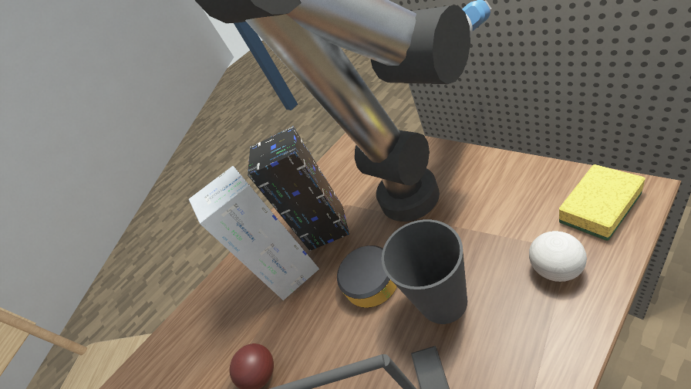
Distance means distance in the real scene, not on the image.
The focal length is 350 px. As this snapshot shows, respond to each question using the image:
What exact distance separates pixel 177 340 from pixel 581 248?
0.606m

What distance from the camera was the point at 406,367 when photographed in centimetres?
41.0

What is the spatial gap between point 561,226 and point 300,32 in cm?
39.6

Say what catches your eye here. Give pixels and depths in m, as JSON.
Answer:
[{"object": "ball", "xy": [557, 256], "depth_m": 0.375}, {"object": "box", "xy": [252, 232], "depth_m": 0.467}, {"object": "cup", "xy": [427, 265], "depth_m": 0.447}]

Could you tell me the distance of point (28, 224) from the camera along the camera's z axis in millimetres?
2128

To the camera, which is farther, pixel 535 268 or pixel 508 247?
pixel 508 247

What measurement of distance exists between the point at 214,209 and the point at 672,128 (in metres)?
0.764

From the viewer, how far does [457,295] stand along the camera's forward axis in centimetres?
38.1

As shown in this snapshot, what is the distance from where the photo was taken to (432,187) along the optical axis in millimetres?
540

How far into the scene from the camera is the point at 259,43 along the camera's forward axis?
262.3 cm

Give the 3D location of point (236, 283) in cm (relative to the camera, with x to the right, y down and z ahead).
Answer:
(-19.4, 15.9, 62.0)

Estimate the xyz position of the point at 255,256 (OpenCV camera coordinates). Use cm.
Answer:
(-12.6, 8.7, 48.6)

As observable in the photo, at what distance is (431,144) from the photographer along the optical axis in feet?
2.173

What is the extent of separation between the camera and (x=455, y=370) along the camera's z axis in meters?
0.387

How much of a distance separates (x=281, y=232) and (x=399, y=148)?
20.2cm

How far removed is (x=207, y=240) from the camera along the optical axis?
7.172 feet

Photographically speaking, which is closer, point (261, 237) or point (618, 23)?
point (261, 237)

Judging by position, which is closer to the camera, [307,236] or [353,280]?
[353,280]
